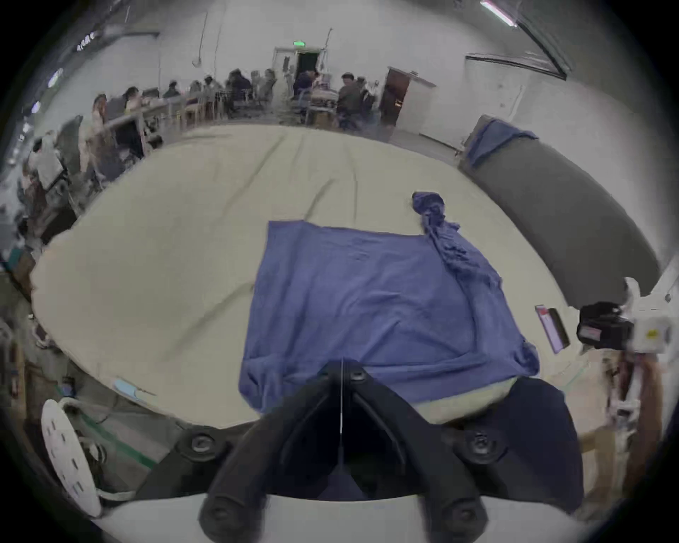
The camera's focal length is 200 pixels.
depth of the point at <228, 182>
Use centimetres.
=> I'd say 49.2 cm.
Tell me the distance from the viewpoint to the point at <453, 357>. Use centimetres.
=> That's 29.0 cm.
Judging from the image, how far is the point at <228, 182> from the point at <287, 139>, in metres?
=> Close to 0.523 m.
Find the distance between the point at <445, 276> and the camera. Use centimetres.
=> 41.0 cm.
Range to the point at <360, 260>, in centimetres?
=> Maybe 38.9 cm.
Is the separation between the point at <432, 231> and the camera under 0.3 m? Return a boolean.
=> false
